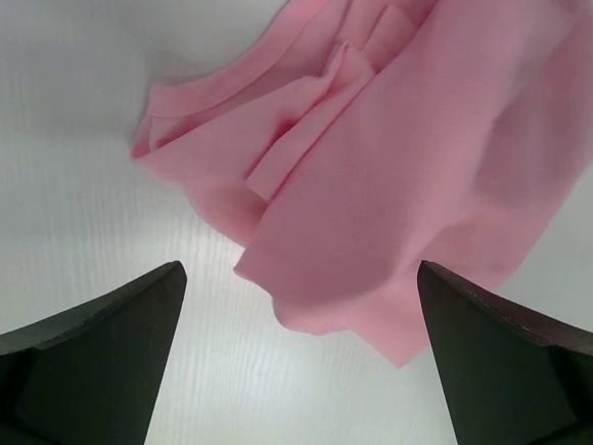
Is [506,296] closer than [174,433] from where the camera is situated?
No

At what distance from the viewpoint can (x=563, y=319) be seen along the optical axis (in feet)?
1.138

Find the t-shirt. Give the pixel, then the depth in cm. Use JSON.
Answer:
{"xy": [384, 145], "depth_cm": 18.3}

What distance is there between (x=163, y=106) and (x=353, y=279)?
0.122 metres

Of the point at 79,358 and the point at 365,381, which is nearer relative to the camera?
the point at 79,358

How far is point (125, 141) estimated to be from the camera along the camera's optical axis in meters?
0.205

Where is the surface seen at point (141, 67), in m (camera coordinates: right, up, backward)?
(-0.075, 0.075, -0.195)

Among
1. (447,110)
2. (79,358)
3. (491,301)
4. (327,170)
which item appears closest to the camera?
(79,358)

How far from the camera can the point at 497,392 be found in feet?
0.287

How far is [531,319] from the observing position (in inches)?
3.50

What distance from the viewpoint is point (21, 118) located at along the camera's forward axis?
0.191 metres

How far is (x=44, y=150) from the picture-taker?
19.8 centimetres

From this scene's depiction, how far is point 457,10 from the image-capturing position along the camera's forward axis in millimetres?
177

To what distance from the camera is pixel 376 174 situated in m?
0.183

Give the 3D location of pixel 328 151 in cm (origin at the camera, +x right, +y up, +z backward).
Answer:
(1.6, 3.4, -19.5)

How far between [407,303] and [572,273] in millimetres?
182

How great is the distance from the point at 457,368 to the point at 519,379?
34 mm

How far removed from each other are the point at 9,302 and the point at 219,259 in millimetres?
115
